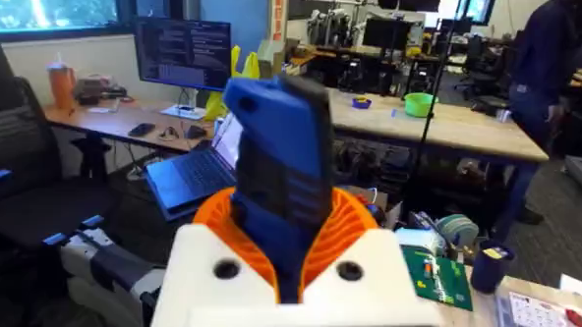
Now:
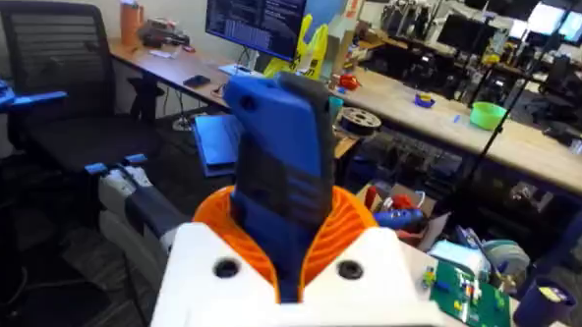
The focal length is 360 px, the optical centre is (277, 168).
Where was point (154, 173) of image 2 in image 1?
[113, 230]
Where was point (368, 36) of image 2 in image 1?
[298, 53]
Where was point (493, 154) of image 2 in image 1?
[432, 138]
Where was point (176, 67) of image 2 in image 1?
[118, 119]
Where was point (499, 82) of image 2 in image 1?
[422, 73]
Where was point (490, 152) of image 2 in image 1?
[428, 137]
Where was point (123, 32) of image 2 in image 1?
[56, 97]
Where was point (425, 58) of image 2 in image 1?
[353, 63]
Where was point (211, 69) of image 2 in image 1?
[154, 114]
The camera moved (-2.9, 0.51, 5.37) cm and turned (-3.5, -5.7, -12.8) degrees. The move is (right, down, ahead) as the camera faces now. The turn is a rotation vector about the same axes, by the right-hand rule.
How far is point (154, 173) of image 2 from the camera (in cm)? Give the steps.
In image 1: (113, 230)
Lens distortion: small
With the camera's turn undone = (113, 230) rotated by (3.5, 5.7, 12.8) degrees = (148, 174)
Disparity in x = 148 − 154 = -6 px, too small to triangulate
Depth by eye ≈ 246.6 cm
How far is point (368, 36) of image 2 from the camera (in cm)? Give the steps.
In image 1: (298, 53)
Lens distortion: small
With the camera's turn undone = (298, 53) rotated by (3.5, 5.7, 12.8) degrees = (363, 38)
Disparity in x = 363 − 368 = -5 px, too small to triangulate
Depth by eye ≈ 449.0 cm
